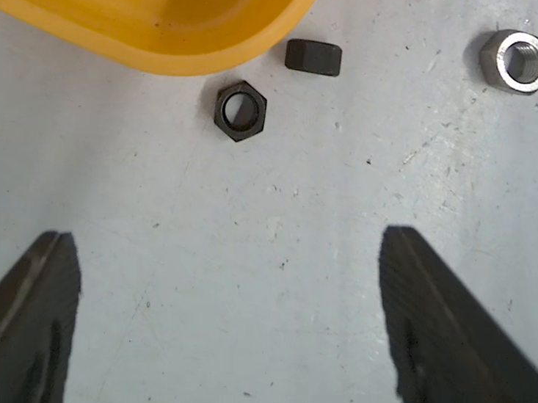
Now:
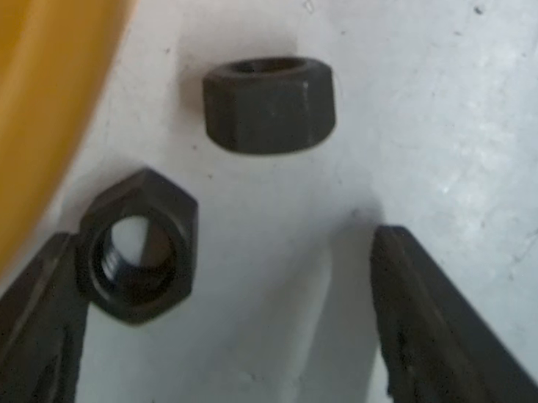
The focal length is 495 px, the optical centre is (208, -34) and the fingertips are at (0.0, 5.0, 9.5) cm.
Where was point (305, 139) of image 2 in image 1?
[328, 71]
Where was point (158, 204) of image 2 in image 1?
[256, 90]
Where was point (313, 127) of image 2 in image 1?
[333, 68]
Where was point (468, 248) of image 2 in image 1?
[383, 153]
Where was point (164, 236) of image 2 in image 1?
[253, 105]
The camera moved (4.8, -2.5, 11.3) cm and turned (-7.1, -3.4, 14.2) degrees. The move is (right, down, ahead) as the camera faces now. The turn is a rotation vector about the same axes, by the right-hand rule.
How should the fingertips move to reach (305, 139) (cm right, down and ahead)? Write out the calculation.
Match in image 1: (328, 71)
Lens distortion: small
Corrected for the turn = (328, 71) rotated by (7.1, 3.4, -14.2) degrees = (372, -26)
Shift in y = -26 - 139 = -165 px
Pixels from centre = -26 - (-34) = 8 px
Depth = (focal length × move down - pixels from centre × move ahead) / shift = (495 × (-2.5) - 8 × 11.3) / (-165) = (-1237.5 - 90.4) / (-165) = -1327.9 / (-165) = 8.0 cm
Right of the camera ≈ 1.6 cm
Down from the camera ≈ 2.6 cm
From the fingertips = (right, down, depth) - fingertips = (1.6, 2.6, 8.0) - (0.0, 5.0, 9.5) = (1.6, -2.4, -1.5) cm
Is that point where the fingertips would close? no
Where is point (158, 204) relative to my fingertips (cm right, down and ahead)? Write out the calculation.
Match in image 1: (256, 90)
Lens distortion: small
Corrected for the turn = (256, 90) rotated by (7.1, 3.4, -14.2) degrees = (305, 9)
Shift in y = 9 - 204 = -195 px
Pixels from centre = 9 - (-34) = 43 px
Depth = (focal length × move down - pixels from centre × move ahead) / shift = (495 × (-2.5) - 43 × 11.3) / (-195) = (-1237.5 - 485.9) / (-195) = -1723.4 / (-195) = 8.8 cm
Right of the camera ≈ -0.9 cm
Down from the camera ≈ 4.0 cm
From the fingertips = (right, down, depth) - fingertips = (-0.9, 4.0, 8.8) - (0.0, 5.0, 9.5) = (-0.9, -1.0, -0.7) cm
Is that point where the fingertips would close? maybe
